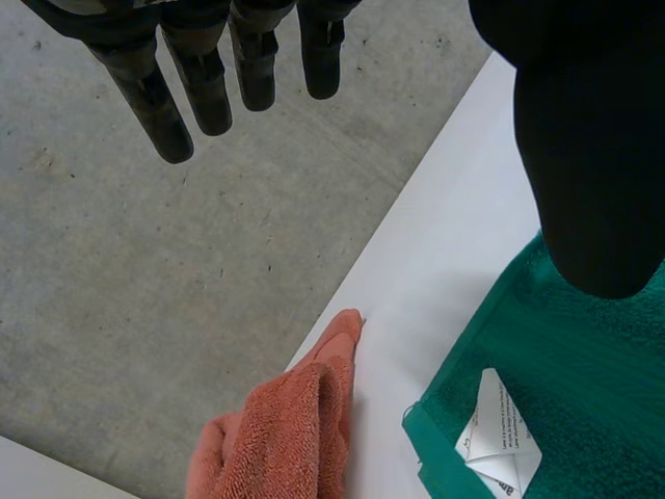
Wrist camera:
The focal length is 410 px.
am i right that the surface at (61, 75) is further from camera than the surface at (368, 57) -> Nope
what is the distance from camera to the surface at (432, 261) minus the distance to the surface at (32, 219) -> -13.6cm
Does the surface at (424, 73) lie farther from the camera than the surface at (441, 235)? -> Yep
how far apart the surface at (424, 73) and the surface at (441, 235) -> 33.3cm
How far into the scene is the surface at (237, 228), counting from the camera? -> 56.2cm
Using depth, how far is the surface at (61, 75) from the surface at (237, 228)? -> 28.4cm
